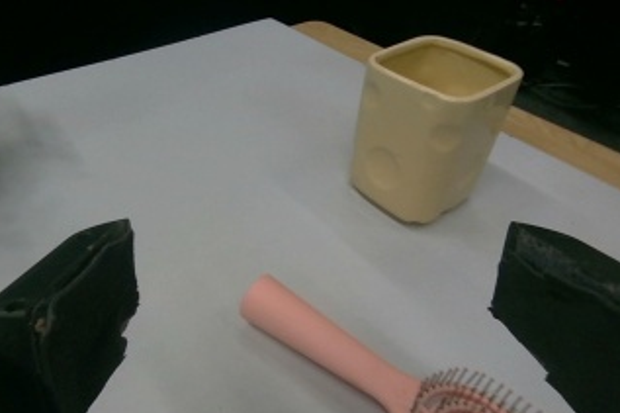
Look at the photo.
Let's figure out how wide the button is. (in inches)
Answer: Not in this picture.
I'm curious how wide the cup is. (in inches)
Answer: 3.9
